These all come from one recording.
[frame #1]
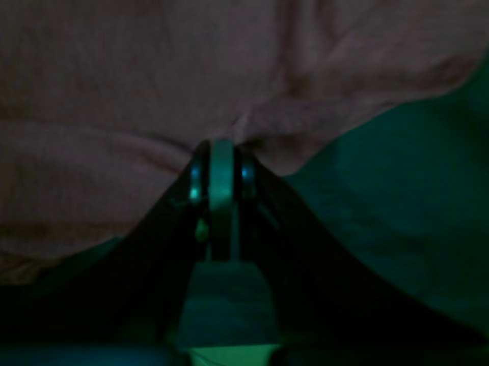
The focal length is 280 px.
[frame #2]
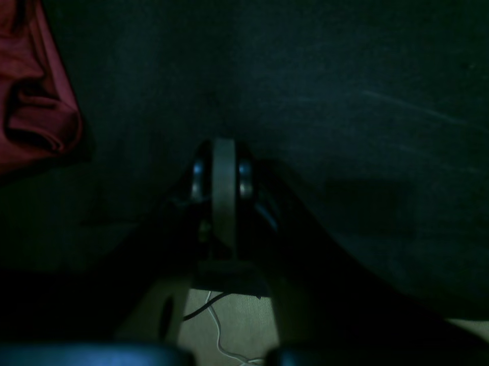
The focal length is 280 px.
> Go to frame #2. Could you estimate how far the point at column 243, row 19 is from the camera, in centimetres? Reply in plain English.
The depth is 14.4 cm.
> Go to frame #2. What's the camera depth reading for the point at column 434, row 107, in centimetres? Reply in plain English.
Maybe 13.2 cm.
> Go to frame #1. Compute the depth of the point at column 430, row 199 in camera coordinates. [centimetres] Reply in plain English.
It's roughly 16.9 cm from the lens.
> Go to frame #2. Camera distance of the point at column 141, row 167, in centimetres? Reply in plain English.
I'd estimate 18.3 cm.
